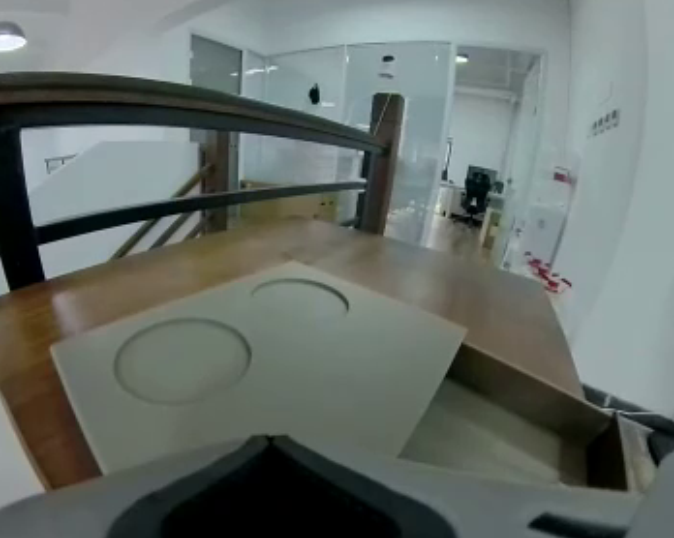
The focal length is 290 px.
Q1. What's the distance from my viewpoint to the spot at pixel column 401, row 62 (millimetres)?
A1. 3219 millimetres

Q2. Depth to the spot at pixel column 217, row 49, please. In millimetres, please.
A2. 3088 millimetres

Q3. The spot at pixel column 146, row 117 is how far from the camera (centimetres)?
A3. 41.9 centimetres

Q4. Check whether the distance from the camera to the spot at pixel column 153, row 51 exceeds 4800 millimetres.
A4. No

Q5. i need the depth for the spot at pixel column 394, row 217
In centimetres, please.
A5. 380.4 centimetres

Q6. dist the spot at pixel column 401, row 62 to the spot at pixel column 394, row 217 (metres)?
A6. 1.885 metres

